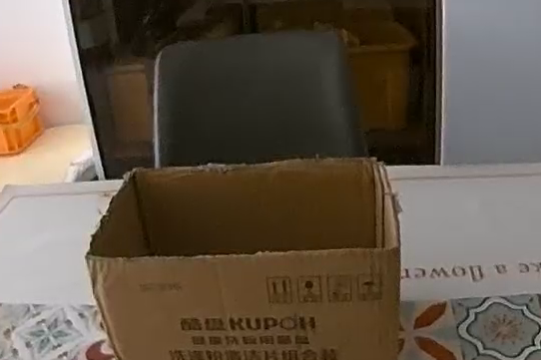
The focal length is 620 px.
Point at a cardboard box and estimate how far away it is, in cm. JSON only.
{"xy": [259, 278], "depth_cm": 43.2}
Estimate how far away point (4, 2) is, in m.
1.66
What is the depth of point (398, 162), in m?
1.54
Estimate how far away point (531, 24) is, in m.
1.16
